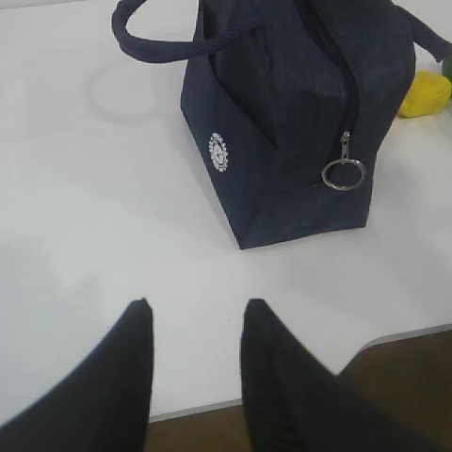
In the image, to point at the zipper at x=314, y=23, up or down for the end effector?

up

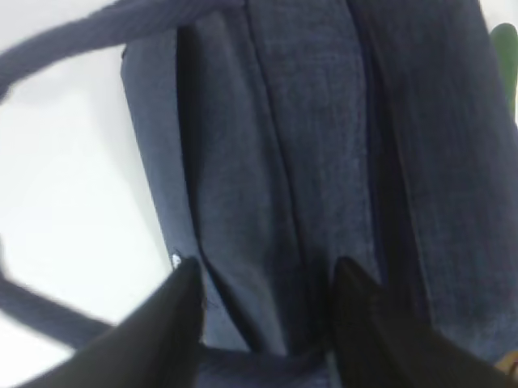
In the image, to point at the bag at x=313, y=133, up or down for the end effector?

up

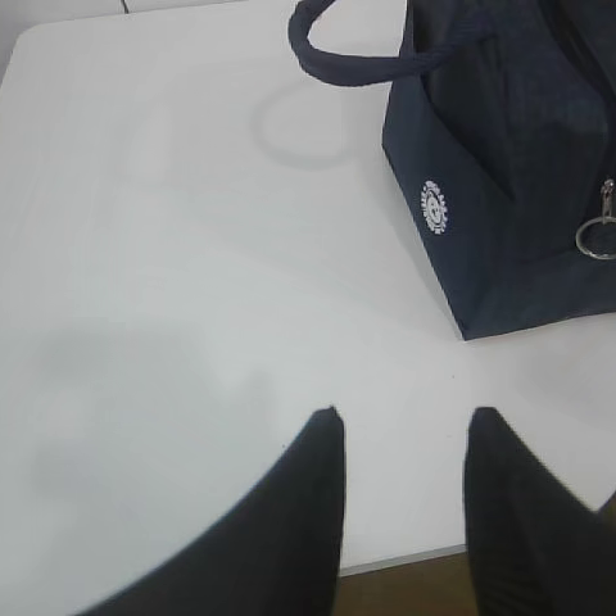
In the image, to point at the zipper at x=567, y=37, up or down for the end effector?

up

